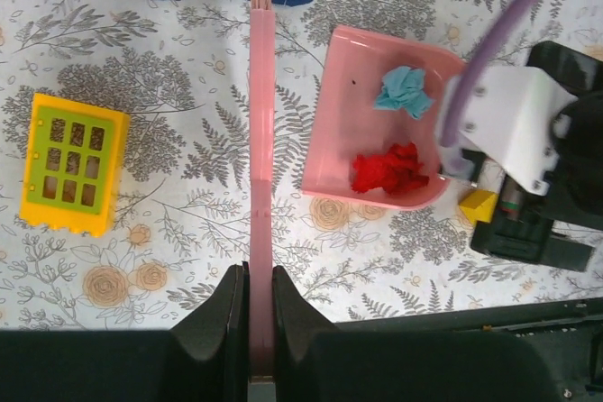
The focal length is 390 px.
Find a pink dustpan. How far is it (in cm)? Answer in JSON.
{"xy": [355, 130], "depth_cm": 34.9}
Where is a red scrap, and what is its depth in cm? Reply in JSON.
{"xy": [387, 171], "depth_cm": 34.6}
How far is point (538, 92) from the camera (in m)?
0.203
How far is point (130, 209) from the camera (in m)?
0.337
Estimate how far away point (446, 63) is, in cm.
33.5
